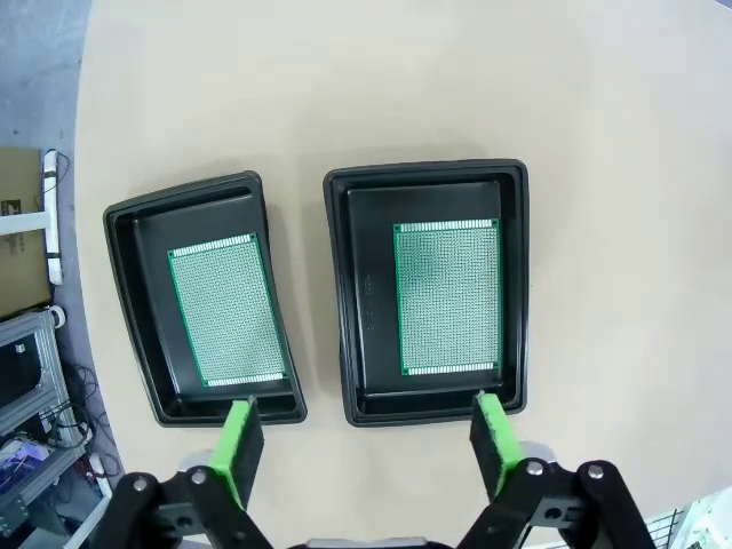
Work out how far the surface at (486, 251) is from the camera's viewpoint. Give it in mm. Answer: 300
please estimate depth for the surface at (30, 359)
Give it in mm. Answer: 1082
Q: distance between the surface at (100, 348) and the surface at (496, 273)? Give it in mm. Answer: 361
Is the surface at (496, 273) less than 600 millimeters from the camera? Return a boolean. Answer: True
